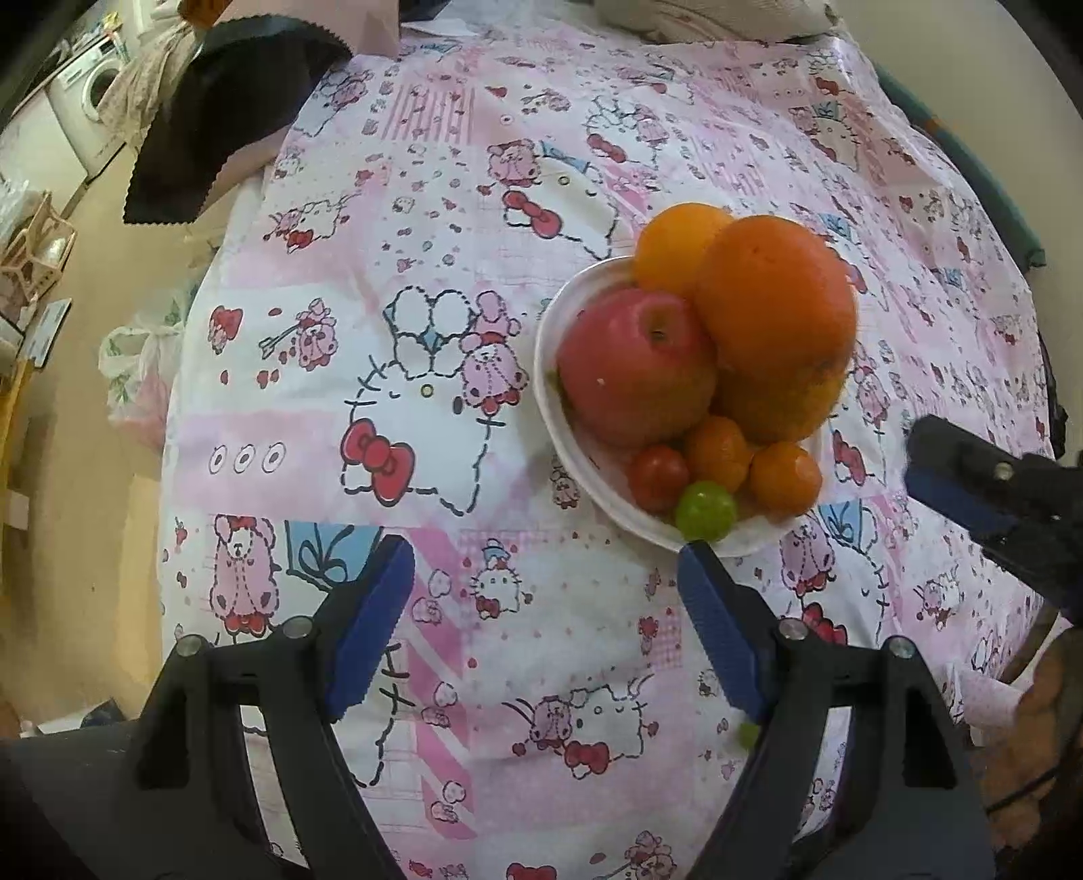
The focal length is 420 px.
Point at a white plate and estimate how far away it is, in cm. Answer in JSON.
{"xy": [595, 466], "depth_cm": 21.1}
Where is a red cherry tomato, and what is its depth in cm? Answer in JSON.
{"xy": [660, 474], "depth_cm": 19.6}
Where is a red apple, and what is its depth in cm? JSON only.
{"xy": [637, 361], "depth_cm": 17.9}
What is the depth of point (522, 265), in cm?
26.0
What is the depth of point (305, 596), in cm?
16.7
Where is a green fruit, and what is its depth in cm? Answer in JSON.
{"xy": [704, 514], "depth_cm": 18.3}
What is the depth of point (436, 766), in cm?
14.8
